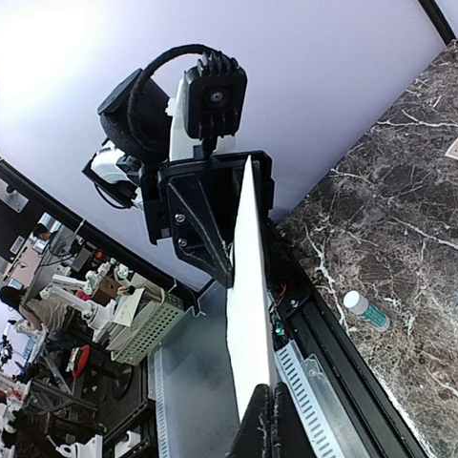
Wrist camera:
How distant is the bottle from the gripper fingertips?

approx. 11.9 inches

